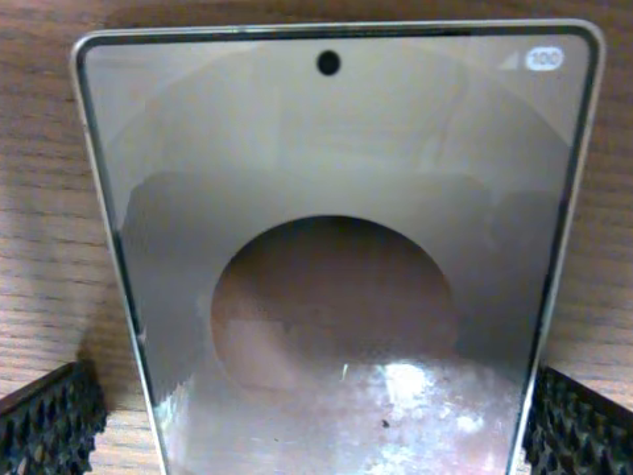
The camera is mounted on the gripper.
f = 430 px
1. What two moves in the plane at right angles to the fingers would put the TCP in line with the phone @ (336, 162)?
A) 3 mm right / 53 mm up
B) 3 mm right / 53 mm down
A
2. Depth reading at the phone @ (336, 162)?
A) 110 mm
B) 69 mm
B
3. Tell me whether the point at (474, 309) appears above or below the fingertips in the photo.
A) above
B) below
A
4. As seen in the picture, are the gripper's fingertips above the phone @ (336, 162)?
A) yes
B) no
B
